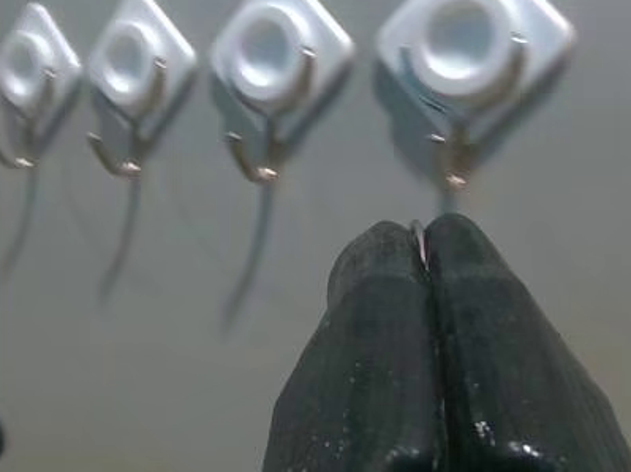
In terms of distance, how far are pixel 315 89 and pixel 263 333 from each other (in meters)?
0.073

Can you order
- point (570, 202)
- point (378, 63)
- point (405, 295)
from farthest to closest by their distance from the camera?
point (378, 63)
point (570, 202)
point (405, 295)

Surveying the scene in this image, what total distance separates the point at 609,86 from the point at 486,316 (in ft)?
0.287

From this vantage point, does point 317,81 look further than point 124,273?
No

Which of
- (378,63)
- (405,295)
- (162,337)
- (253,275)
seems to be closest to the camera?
(405,295)

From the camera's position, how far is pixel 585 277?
0.137 metres

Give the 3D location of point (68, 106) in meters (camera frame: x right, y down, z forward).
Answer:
(-0.087, -0.046, 0.233)

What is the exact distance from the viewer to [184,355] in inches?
8.32

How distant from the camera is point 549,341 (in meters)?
0.065

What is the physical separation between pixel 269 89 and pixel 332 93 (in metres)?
0.020

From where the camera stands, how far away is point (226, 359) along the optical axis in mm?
201

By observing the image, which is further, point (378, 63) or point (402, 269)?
point (378, 63)

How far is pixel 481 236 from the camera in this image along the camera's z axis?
8.7 centimetres

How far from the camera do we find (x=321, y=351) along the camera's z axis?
68mm

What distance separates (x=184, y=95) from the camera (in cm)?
20.0

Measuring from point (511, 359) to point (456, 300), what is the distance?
1.0cm

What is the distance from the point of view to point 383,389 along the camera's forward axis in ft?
0.197

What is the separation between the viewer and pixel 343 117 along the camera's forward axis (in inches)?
6.63

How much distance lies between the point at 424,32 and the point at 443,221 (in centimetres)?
7.8

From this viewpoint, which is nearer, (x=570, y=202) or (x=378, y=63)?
(x=570, y=202)

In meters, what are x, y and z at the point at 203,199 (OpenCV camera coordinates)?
(-0.034, -0.011, 0.201)

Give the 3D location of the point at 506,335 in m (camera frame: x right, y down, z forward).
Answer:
(0.019, 0.010, 0.064)

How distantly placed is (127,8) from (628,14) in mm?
153
